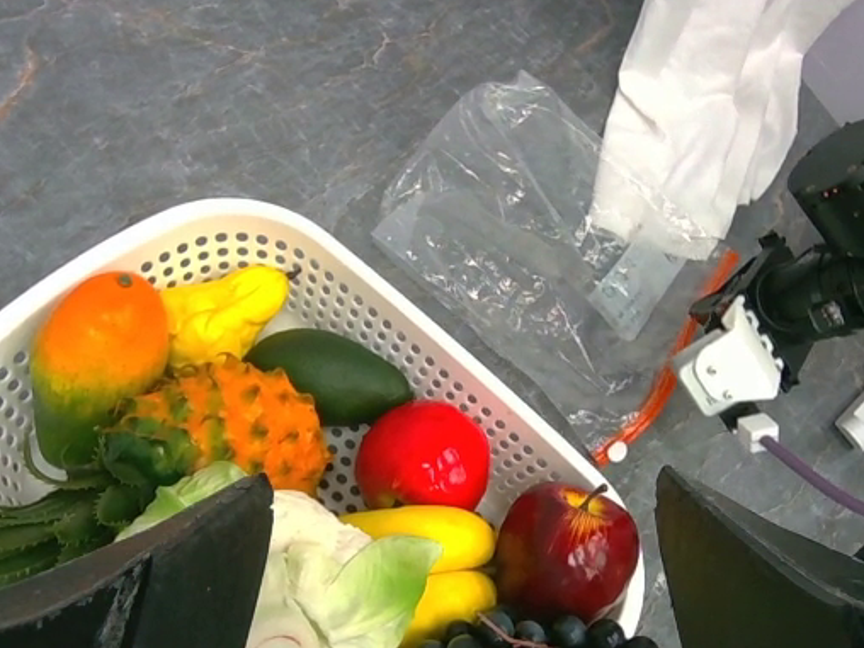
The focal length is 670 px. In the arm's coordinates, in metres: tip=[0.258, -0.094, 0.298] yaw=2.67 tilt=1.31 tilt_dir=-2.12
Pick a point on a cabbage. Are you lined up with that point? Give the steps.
Cabbage: at (341, 594)
Going straight down, the gripper lands at: (368, 588)
Offset right in the image ≈ -0.011 m
Offset up in the image ≈ -0.002 m
Image right, in the arm's axes = (cos(yaw), sin(yaw)) = (cos(2.67), sin(2.67)) = (-0.891, 0.454)
Image up, in the arm's axes = (-sin(yaw), cos(yaw)) = (-0.454, -0.891)
Move = offset right · image right + offset up · image up = -0.011 · (-0.891, 0.454) + (-0.002) · (-0.454, -0.891) = (0.011, -0.003) m
New position = tip + move = (0.258, -0.094) + (0.011, -0.003) = (0.269, -0.097) m
Distance to move = √(0.011² + (-0.003)²) = 0.011 m
Lined up (within 0.02 m)? 0.011 < 0.02, so yes
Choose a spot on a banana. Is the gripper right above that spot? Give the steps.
Banana: at (465, 534)
Going straight down, the gripper lands at: (368, 588)
Offset right in the image ≈ 0.058 m
Offset up in the image ≈ 0.040 m
Image right, in the arm's axes = (cos(yaw), sin(yaw)) = (cos(2.67), sin(2.67)) = (-0.891, 0.454)
Image up, in the arm's axes = (-sin(yaw), cos(yaw)) = (-0.454, -0.891)
Move = offset right · image right + offset up · image up = 0.058 · (-0.891, 0.454) + 0.040 · (-0.454, -0.891) = (-0.070, -0.009) m
New position = tip + move = (0.258, -0.094) + (-0.070, -0.009) = (0.188, -0.103) m
Distance to move = √((-0.070)² + (-0.009)²) = 0.071 m
Lined up (within 0.02 m)? 0.071 ≥ 0.02, so no
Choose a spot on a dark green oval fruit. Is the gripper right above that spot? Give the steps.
Dark green oval fruit: at (354, 386)
Going straight down, the gripper lands at: (368, 588)
Offset right in the image ≈ -0.003 m
Offset up in the image ≈ 0.131 m
Image right, in the arm's axes = (cos(yaw), sin(yaw)) = (cos(2.67), sin(2.67)) = (-0.891, 0.454)
Image up, in the arm's axes = (-sin(yaw), cos(yaw)) = (-0.454, -0.891)
Move = offset right · image right + offset up · image up = -0.003 · (-0.891, 0.454) + 0.131 · (-0.454, -0.891) = (-0.057, -0.118) m
New position = tip + move = (0.258, -0.094) + (-0.057, -0.118) = (0.201, -0.212) m
Distance to move = √((-0.057)² + (-0.118)²) = 0.131 m
Lined up (within 0.02 m)? 0.131 ≥ 0.02, so no
